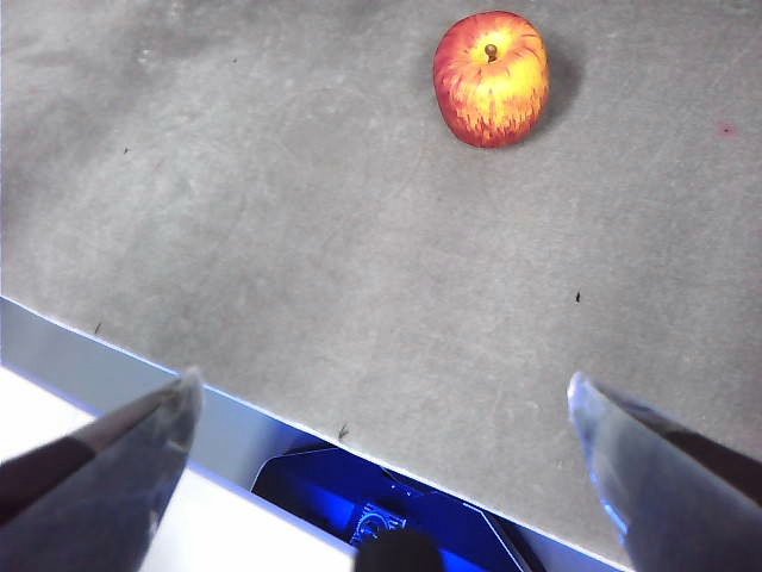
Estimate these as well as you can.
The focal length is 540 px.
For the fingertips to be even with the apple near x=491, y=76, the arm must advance 210 mm.
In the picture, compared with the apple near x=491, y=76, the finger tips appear lower.
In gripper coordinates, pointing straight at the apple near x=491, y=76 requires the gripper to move up.
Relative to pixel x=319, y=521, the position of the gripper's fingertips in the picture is higher.
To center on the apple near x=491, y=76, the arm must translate right.
